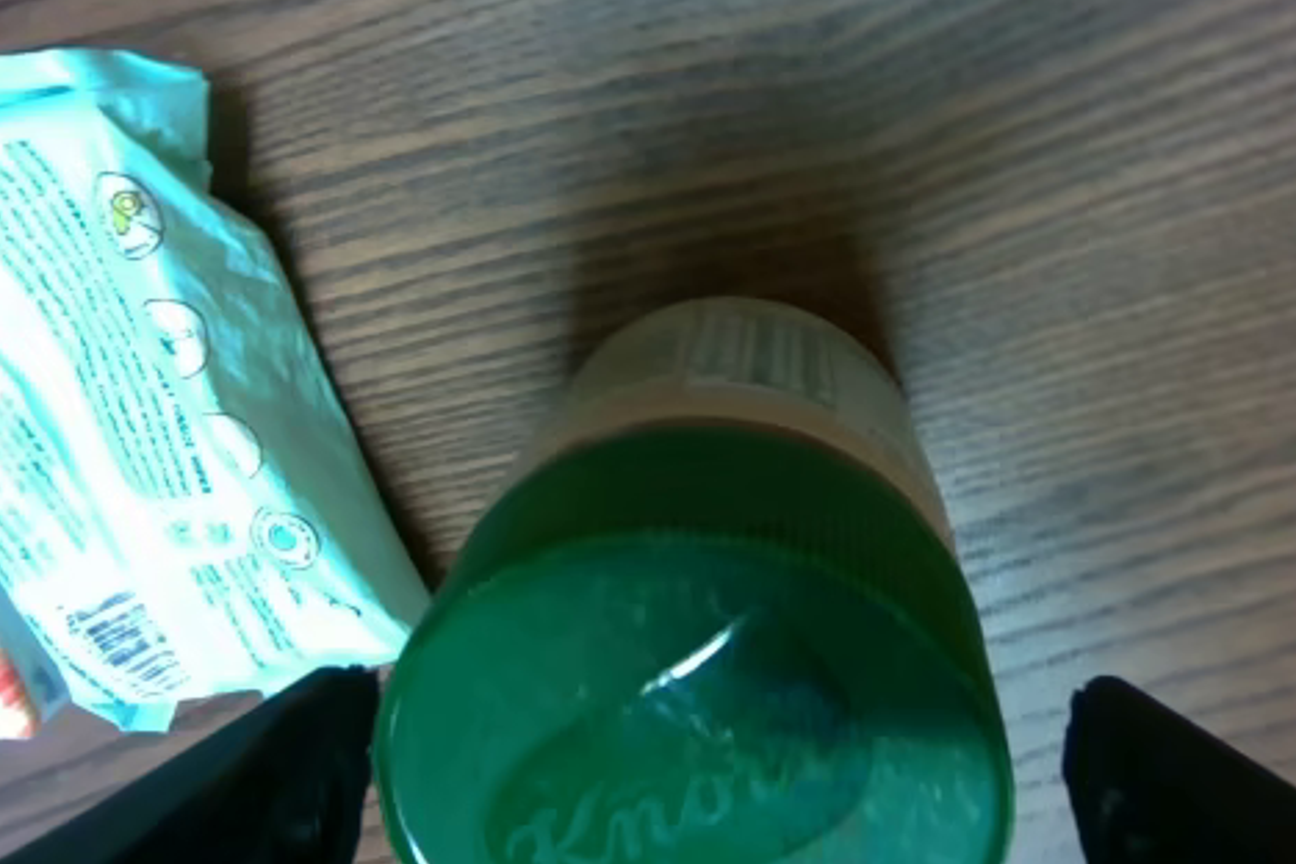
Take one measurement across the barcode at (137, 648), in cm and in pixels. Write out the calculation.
Physical size ≈ 2.2 cm
Edges: (95, 606), (177, 688)
Size in the image = √((177 − 95)² + (688 − 606)²) = 116 px
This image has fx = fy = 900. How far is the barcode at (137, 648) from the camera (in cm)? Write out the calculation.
Distance from the camera = focal length × physical size / size in the image = 900 × 2.2 / 116 = 17.1 cm
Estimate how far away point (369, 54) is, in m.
0.15
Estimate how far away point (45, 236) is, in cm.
13.6
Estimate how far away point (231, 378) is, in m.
0.14
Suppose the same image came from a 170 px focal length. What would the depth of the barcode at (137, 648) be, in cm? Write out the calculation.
Distance from the camera = focal length × physical size / size in the image = 170 × 2.2 / 116 = 3.2 cm
